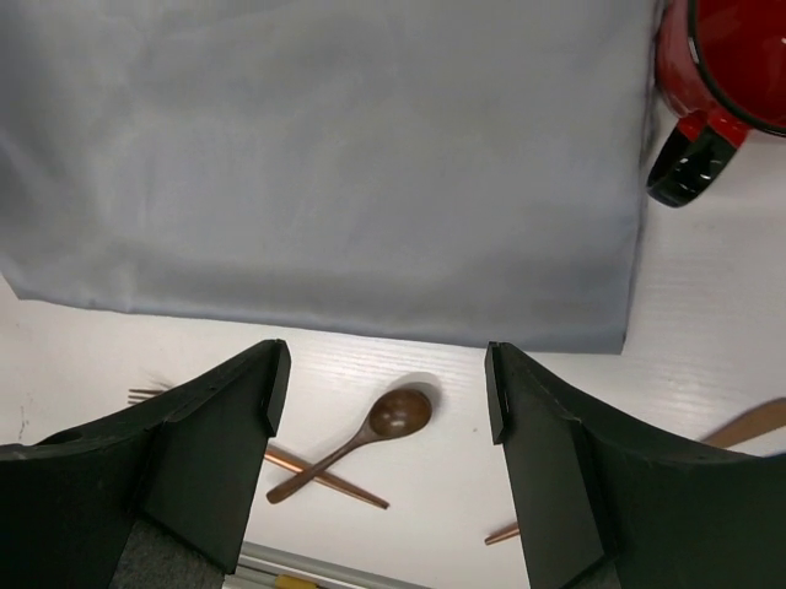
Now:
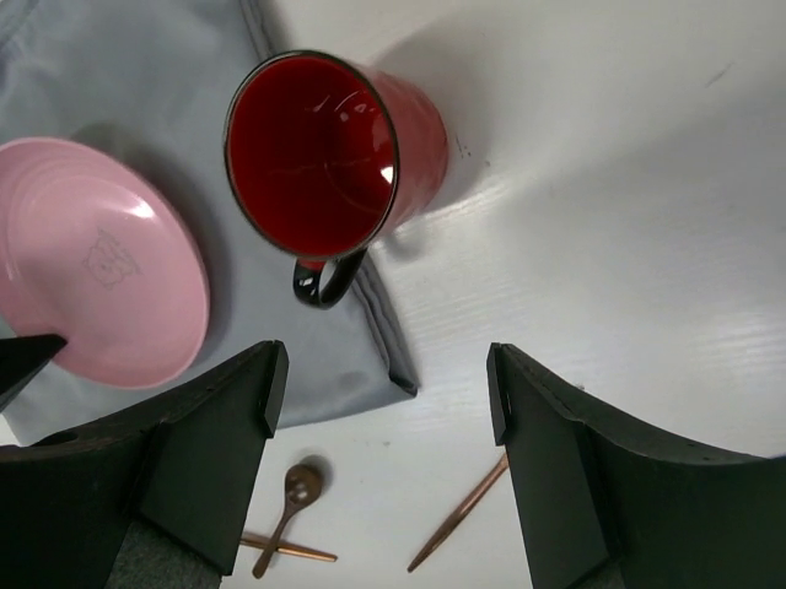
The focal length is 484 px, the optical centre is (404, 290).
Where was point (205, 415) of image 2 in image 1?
on the gripper
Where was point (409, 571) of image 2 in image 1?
[486, 543]
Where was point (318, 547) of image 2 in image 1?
[371, 490]
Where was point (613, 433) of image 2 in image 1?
on the gripper
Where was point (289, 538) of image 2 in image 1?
[339, 470]
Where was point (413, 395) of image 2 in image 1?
[619, 351]
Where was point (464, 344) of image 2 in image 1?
[716, 312]
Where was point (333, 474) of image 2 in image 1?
[443, 411]
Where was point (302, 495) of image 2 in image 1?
[397, 423]
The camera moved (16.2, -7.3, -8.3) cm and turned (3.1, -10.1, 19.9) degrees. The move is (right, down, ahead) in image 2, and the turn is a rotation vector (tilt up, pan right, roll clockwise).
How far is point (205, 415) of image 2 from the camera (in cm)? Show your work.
Match in image 1: it moves with the camera, so can't triangulate
Depth by eye ≈ 9.7 cm
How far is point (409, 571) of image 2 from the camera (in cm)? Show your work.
Match in image 1: (486, 543)
Lens distortion: small
Without the rotation = (486, 543) rotated by (-3.1, 10.1, -19.9) degrees = (676, 531)
Shift in x = 676 − 409 = 267 px
Pixels from centre = 676 − 404 = 272 px
Depth = (focal length × move right − pixels from centre × move ahead) ÷ shift = (484 × 16.2 − 272 × (-8.3)) ÷ 267 = (7840.8 − (-2257.6)) ÷ 267 = 10098.4 ÷ 267 = 37.8 cm
